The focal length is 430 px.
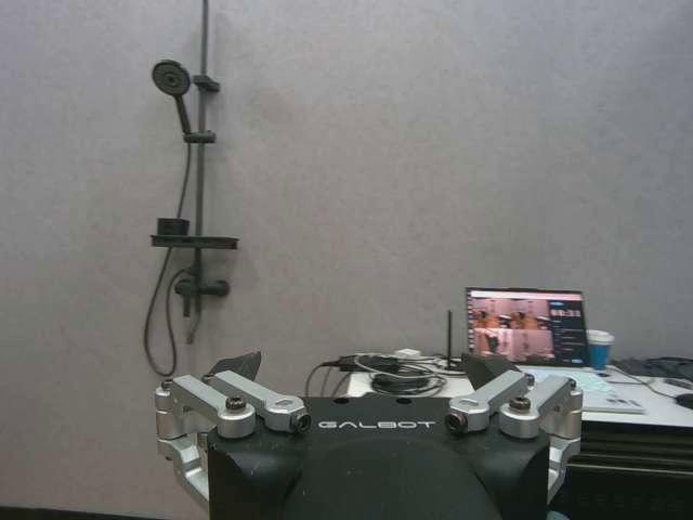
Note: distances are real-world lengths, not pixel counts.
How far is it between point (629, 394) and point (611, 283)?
45.5 cm

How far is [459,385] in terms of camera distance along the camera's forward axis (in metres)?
1.120

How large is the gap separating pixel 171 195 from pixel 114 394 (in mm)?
778

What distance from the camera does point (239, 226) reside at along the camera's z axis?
1512 millimetres

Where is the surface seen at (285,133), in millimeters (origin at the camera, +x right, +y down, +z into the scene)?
(-194, -450, 1487)

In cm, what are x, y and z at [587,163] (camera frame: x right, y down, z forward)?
(82.2, -32.9, 139.6)

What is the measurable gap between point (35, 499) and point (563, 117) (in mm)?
2385

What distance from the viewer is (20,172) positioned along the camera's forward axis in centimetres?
158.4

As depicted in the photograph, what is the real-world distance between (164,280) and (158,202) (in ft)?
0.935

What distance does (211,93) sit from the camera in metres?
1.509

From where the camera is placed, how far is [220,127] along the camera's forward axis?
1.509 meters

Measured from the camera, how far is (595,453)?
3.138 feet

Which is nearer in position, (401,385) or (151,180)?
(401,385)

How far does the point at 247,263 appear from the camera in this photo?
1514mm

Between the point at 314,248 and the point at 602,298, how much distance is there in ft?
3.242

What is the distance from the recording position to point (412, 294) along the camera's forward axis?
1.463 m

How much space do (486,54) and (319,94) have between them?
57.9 centimetres

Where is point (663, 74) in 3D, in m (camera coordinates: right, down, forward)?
(1.053, -0.612, 1.366)

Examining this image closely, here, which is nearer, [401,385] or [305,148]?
[401,385]

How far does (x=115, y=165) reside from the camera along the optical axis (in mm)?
1548
